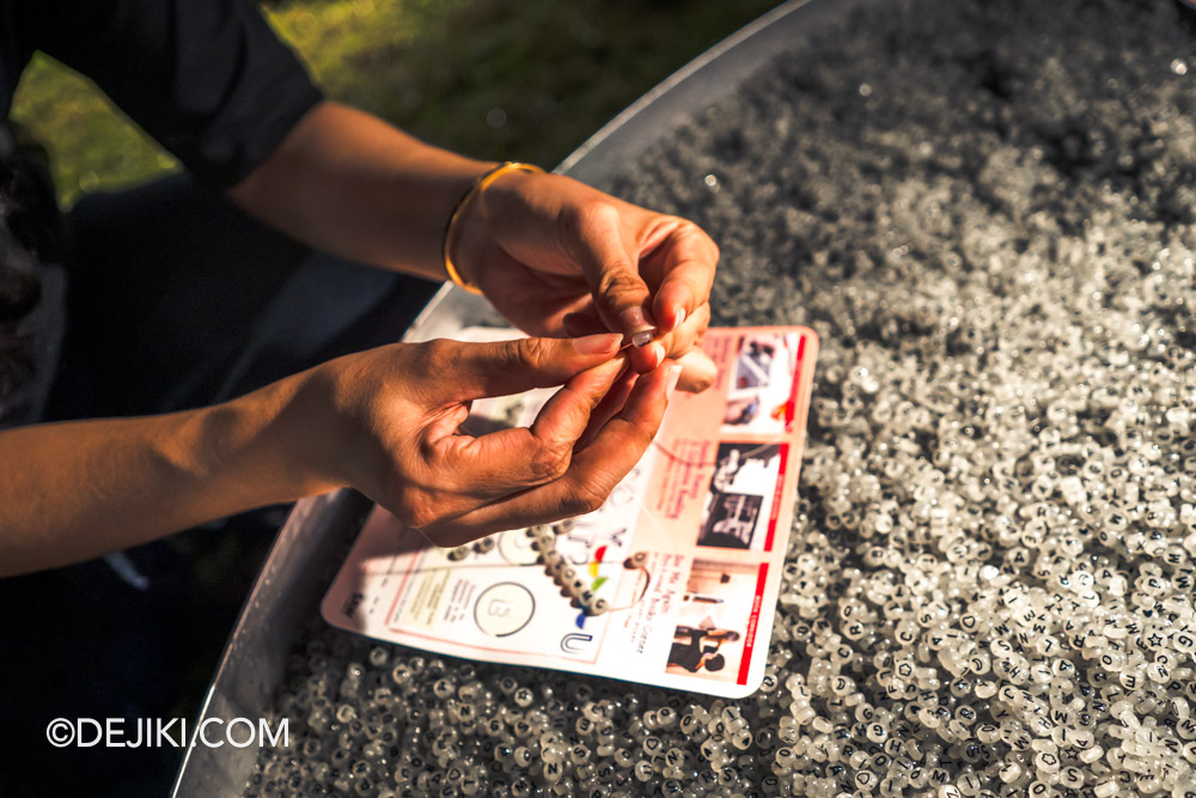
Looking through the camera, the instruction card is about 41 centimetres away.
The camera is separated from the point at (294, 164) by 51 centimetres.
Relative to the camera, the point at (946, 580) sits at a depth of 38 centimetres.
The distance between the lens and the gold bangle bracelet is 46 centimetres.
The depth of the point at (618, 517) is 42 centimetres.
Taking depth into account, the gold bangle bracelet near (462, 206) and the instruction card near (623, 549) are 17 centimetres apart.
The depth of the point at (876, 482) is 41 centimetres.
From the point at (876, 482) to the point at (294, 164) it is 31 centimetres.
